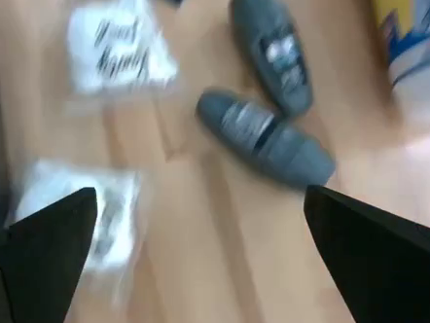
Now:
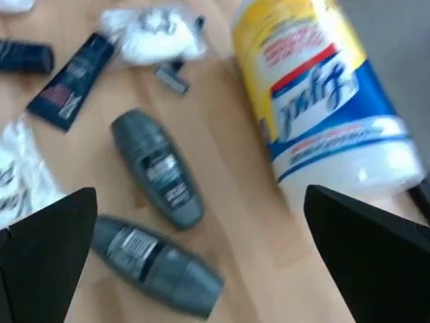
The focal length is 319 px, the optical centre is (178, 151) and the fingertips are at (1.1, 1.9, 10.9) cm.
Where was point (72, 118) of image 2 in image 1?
out of view
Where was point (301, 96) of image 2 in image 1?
out of view
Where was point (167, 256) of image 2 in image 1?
[282, 134]
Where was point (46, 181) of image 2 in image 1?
[161, 51]
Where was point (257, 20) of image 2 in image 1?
out of view
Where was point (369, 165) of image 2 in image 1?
out of view
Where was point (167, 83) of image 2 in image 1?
out of view
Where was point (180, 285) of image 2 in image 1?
[293, 162]
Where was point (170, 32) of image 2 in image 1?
out of view
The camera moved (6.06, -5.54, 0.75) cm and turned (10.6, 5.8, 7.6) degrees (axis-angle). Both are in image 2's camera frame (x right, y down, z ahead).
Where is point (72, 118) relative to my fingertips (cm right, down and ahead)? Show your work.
Same point in image 1: out of view, so can't triangulate
Estimated depth ≈ 29.8 cm
Right of the camera ≈ -10.0 cm
Down from the camera ≈ -3.2 cm
Offset = (right, down, depth) - fingertips = (-10.0, -3.2, 29.8) - (1.1, 1.9, 10.9) = (-11.1, -5.1, 18.9) cm
Between the fingers? no
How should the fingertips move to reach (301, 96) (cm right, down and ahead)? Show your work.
Same point in image 1: out of view, so can't triangulate
Estimated depth ≈ 25.6 cm
Right of the camera = (x - centre x) * depth / focal length = (301 - 178) * 25.6 / 319 = 9.9 cm
Down from the camera = (y - centre y) * depth / focal length = (96 - 151) * 25.6 / 319 = -4.4 cm
Offset = (right, down, depth) - fingertips = (9.9, -4.4, 25.6) - (1.1, 1.9, 10.9) = (8.8, -6.3, 14.7) cm
Between the fingers? no
